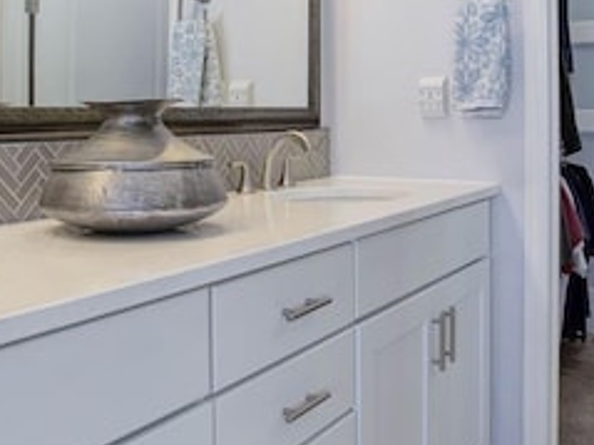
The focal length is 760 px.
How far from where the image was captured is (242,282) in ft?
3.64

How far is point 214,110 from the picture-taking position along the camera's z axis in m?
1.95

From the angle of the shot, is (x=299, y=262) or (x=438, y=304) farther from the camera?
(x=438, y=304)

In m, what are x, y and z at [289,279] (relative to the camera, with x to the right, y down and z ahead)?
(-0.01, 0.08, 1.22)

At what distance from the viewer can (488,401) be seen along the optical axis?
83.4 inches

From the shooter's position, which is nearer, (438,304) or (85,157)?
(85,157)

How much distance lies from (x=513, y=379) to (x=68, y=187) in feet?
4.62

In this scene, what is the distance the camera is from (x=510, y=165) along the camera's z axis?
6.77 feet

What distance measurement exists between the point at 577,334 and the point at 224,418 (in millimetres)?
2644

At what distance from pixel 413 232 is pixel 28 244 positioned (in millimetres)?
796

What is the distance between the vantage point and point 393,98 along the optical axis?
2.22m

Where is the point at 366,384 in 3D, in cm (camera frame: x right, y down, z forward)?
(13, 29, 147)

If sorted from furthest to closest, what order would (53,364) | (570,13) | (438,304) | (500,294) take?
(570,13), (500,294), (438,304), (53,364)

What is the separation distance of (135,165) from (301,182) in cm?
102

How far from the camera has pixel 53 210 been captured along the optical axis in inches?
48.1

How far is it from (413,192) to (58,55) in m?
0.95

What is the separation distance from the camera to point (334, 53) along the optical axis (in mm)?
2301

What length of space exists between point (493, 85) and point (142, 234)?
3.67ft

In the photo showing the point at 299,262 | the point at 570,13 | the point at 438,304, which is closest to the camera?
the point at 299,262

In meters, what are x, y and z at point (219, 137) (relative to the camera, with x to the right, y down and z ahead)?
(-0.20, -0.23, 1.96)

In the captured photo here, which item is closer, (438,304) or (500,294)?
(438,304)

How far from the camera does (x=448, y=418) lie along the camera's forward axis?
185cm

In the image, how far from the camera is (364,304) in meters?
1.45
